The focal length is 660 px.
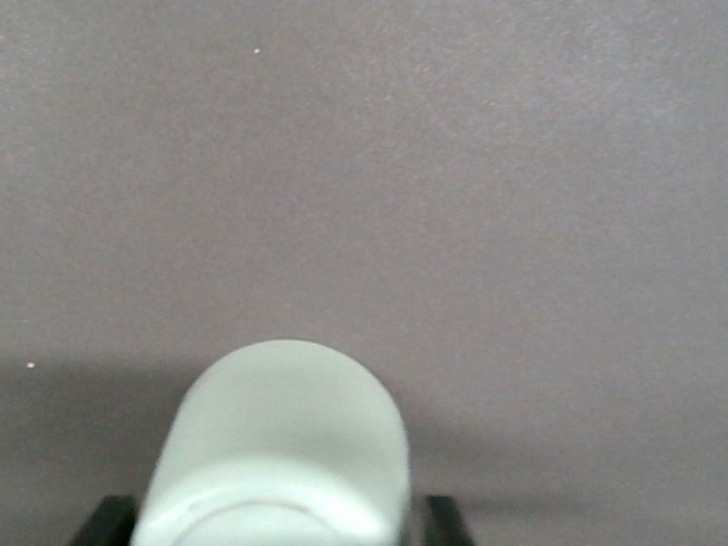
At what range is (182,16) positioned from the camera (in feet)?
0.655

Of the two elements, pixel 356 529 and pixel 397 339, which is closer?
pixel 356 529

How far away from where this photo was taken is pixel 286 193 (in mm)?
204

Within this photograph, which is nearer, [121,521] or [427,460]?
[121,521]

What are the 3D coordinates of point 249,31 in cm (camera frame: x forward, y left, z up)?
(20.1, 3.5, 7.4)

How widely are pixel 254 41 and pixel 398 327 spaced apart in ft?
0.323

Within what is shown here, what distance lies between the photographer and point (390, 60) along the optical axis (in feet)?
0.671

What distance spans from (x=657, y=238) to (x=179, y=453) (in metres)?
0.159

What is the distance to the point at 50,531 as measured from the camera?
203 millimetres

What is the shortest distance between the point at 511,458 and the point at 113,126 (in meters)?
0.163

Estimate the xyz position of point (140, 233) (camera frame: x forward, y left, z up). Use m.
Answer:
(0.201, 0.070, 0.012)

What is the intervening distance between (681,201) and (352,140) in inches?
4.07

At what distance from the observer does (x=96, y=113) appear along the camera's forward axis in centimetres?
19.9

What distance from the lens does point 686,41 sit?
21.0cm

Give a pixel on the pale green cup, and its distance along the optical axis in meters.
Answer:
(279,528), 0.113 meters

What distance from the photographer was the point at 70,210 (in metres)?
0.200

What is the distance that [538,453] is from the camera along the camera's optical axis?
0.698ft

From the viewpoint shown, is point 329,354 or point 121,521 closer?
point 121,521
